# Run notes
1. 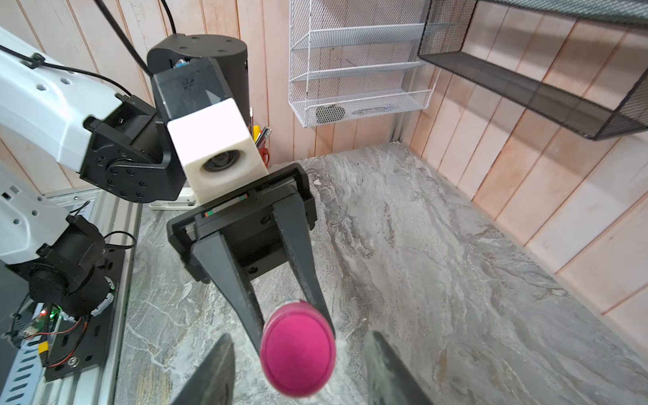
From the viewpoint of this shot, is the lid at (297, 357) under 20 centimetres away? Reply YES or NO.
YES

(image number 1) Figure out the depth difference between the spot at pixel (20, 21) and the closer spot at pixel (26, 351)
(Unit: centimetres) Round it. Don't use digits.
six centimetres

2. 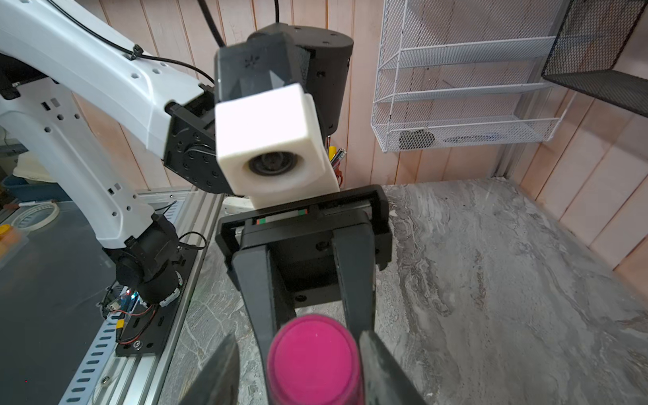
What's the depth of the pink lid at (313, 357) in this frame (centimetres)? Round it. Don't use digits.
nine centimetres

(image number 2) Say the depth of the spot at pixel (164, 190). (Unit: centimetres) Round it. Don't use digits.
seventy centimetres

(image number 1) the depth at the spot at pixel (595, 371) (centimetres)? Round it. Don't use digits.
forty-one centimetres

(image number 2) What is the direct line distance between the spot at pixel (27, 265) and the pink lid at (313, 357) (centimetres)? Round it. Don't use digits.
seventy-four centimetres

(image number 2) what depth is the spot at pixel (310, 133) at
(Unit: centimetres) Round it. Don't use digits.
eight centimetres

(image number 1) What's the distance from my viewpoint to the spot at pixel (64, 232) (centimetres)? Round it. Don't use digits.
thirty-one centimetres

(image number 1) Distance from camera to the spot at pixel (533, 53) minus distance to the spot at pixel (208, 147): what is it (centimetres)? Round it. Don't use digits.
forty centimetres

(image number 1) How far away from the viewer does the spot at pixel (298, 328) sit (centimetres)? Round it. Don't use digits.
eleven centimetres

